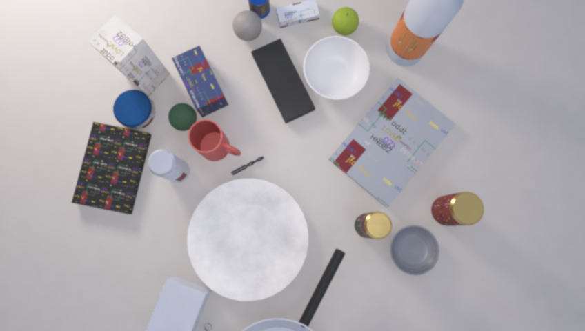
What distance is the box seen at (283, 81) from the camera at? Answer in a sentence.
Answer: The range from the camera to the box seen at (283, 81) is 0.978 m.
What's the depth of the ball seen at (182, 116) in this frame? Answer in a sentence.
Answer: The ball seen at (182, 116) is at a depth of 0.924 m.
Can you tell how far the can seen at (458, 209) is from the camera? Answer in a sentence.
Answer: The can seen at (458, 209) has a depth from the camera of 0.841 m.
Which is the closer of the two, the spot at (110, 23) or the spot at (212, 109)? Answer in a sentence.
Answer: Weighing the spot at (110, 23) against the spot at (212, 109) for camera distance, the nearer is the spot at (110, 23).
Compute the depth of the spot at (354, 36) in camera coordinates. Answer in a sentence.
Answer: In this image, the depth of the spot at (354, 36) is roughly 1.017 m.
How far is the spot at (536, 115) from me, looking through this camera? Answer in a sentence.
Answer: The distance between the lens and the spot at (536, 115) is 0.995 m.
